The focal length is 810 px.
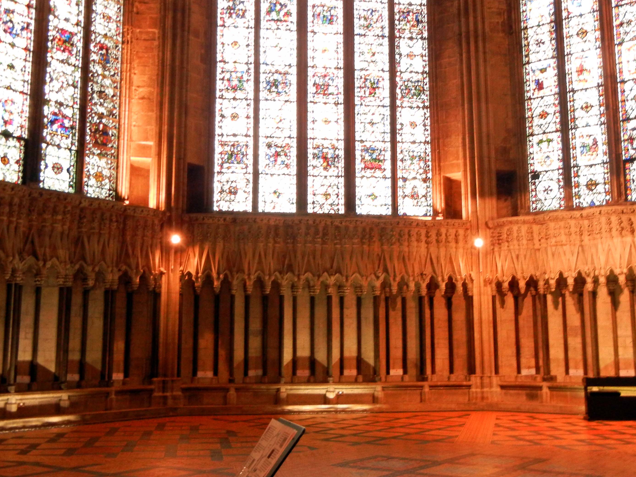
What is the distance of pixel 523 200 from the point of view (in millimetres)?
20927

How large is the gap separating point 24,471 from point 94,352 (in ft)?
24.8

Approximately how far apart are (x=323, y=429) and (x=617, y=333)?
7770 millimetres

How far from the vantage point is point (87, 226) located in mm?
17488

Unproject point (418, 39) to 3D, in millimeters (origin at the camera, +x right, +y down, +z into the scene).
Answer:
(2765, -5488, 22190)

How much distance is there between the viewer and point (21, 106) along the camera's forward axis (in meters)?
17.4

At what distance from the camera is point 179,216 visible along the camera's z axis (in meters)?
19.2

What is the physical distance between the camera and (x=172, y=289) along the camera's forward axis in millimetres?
18971

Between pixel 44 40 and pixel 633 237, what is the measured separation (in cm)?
1399

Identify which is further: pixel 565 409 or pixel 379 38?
pixel 379 38

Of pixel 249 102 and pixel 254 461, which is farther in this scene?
pixel 249 102

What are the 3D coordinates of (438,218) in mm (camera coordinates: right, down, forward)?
(3128, -523, 20917)

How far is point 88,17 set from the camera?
18.9 m

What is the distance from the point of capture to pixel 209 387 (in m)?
18.9

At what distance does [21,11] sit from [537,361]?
47.2ft

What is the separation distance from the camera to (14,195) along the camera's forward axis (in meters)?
16.1

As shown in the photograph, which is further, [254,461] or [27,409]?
[27,409]

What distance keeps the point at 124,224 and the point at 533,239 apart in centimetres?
981

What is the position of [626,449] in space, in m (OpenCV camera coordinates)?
(4.64, 3.17, 12.24)

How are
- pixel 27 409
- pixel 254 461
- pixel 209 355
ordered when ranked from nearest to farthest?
pixel 254 461 < pixel 27 409 < pixel 209 355

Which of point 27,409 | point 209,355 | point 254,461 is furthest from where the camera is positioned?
point 209,355

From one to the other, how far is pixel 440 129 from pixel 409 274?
166 inches

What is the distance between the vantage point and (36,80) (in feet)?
57.7
